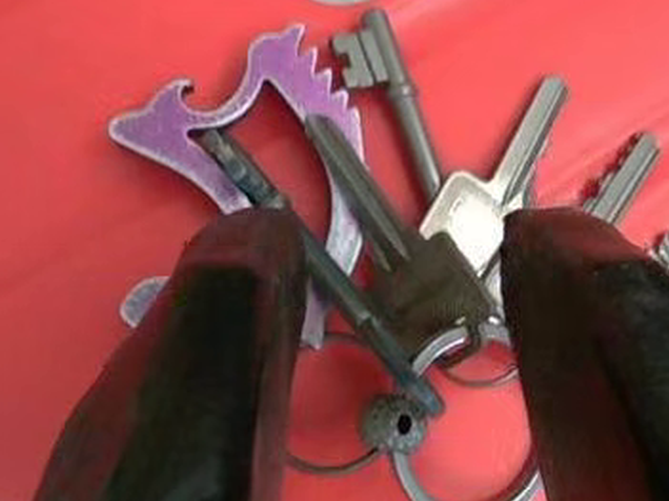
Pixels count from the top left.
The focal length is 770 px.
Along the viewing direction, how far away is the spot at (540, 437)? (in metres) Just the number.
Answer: 0.088
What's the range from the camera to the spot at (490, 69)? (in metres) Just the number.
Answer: 0.152
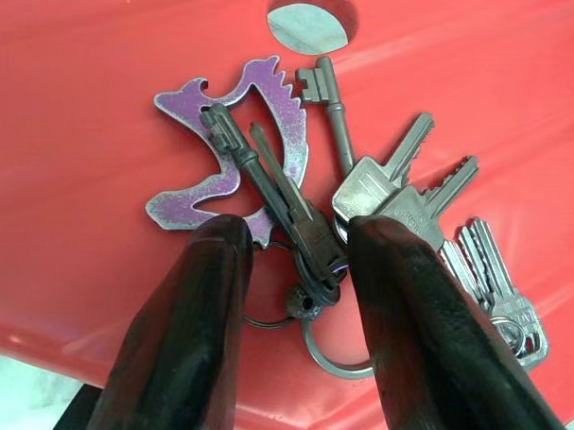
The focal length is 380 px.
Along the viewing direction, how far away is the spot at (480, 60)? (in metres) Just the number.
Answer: 0.142
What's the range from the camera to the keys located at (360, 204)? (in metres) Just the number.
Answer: 0.115
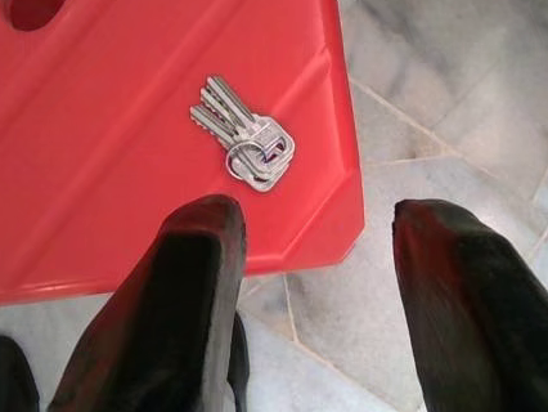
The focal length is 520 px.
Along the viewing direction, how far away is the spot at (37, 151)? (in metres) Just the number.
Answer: 0.207
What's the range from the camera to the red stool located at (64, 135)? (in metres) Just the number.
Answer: 0.206
